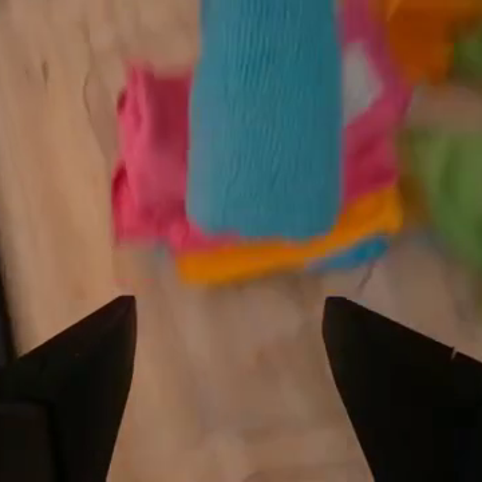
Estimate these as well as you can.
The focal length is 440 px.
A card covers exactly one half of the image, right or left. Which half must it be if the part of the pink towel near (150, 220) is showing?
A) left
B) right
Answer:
B) right
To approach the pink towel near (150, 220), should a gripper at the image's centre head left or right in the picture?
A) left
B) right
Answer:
A) left
